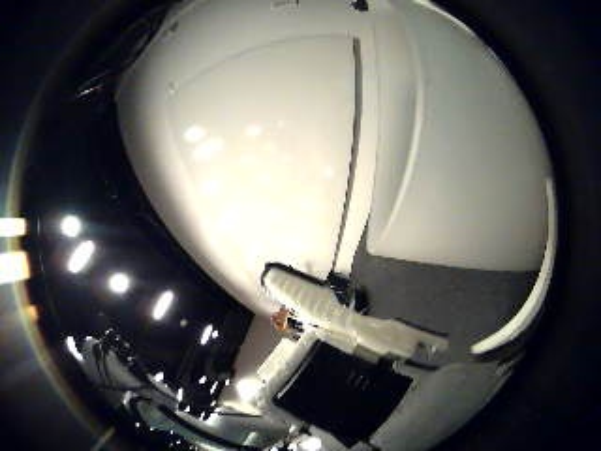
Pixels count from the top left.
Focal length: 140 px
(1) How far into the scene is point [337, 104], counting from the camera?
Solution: 0.48 metres
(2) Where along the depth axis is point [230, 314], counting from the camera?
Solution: 3.90 metres
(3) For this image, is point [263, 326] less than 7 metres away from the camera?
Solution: yes
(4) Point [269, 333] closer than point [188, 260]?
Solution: no
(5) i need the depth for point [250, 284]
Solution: 2.38 metres
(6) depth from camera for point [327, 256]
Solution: 1.21 metres
